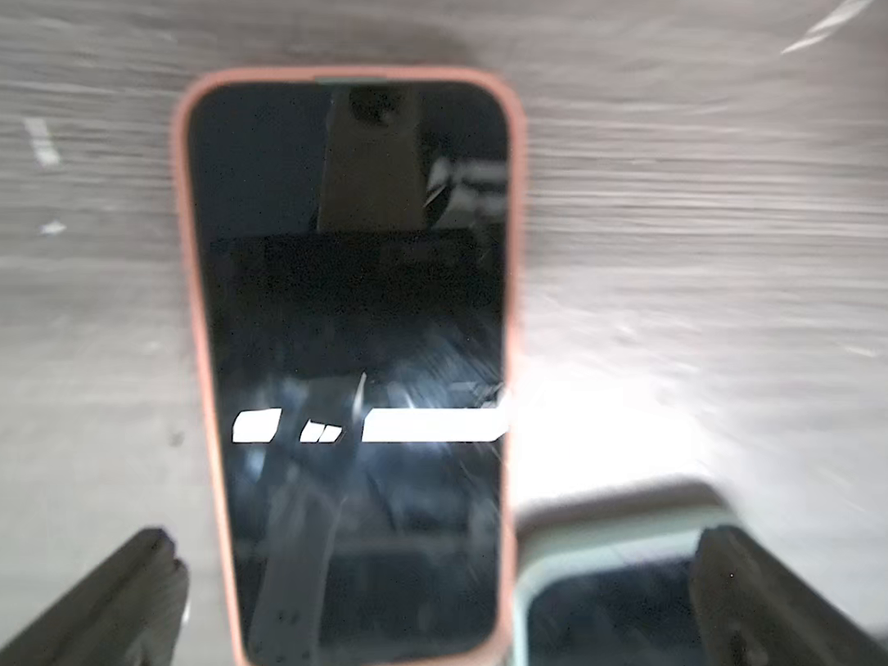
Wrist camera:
Are the gripper fingertips closer than 3.1 inches to the coral phone located at [349, 329]? Return a boolean.
true
